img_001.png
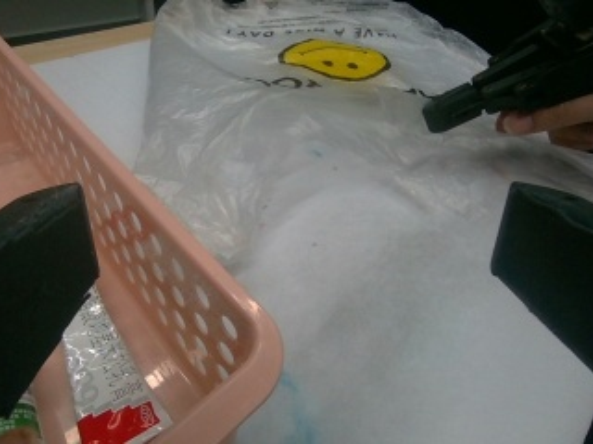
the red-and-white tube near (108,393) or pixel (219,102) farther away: Pixel (219,102)
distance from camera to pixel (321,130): 33 cm
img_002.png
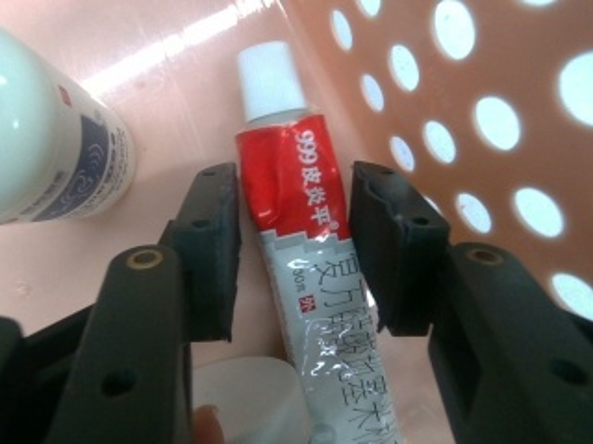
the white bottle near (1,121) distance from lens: 5 cm
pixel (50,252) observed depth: 10 cm
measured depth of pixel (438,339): 7 cm
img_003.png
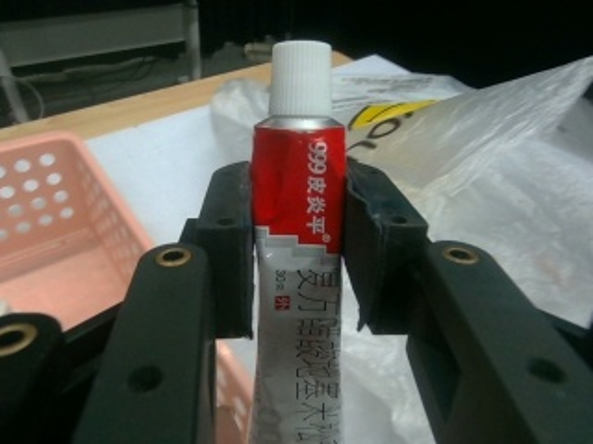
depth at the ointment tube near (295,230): 10 cm
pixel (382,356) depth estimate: 27 cm
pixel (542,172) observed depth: 44 cm
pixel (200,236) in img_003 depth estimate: 8 cm
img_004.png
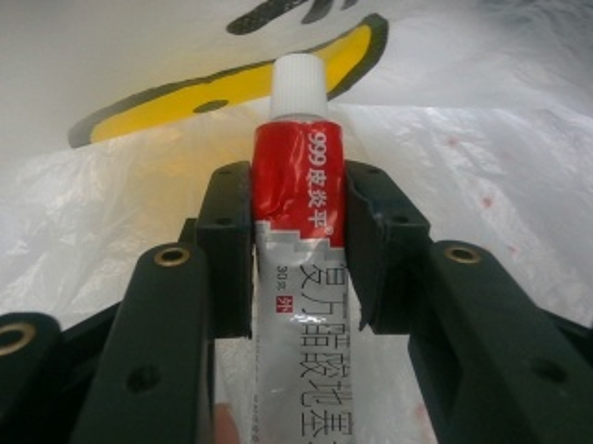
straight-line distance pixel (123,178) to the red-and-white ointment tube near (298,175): 9 cm
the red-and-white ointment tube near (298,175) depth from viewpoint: 9 cm
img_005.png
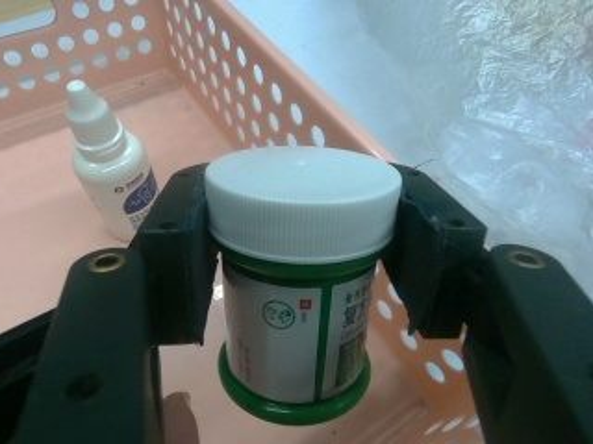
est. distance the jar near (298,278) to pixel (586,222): 22 cm
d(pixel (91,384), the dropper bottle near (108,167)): 13 cm
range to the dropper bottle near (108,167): 16 cm
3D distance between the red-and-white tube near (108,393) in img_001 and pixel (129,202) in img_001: 8 cm
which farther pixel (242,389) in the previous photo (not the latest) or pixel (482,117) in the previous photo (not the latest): Pixel (482,117) in the previous photo (not the latest)
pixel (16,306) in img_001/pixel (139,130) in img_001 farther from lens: Pixel (139,130) in img_001
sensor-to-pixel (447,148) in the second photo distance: 8 cm
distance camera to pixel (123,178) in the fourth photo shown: 15 cm
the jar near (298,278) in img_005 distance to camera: 7 cm
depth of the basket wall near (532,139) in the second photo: 6 cm
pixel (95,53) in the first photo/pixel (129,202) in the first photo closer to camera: Pixel (129,202) in the first photo
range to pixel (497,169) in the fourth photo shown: 19 cm
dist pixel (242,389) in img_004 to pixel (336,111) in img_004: 14 cm
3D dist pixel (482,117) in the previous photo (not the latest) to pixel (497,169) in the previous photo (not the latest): 4 cm
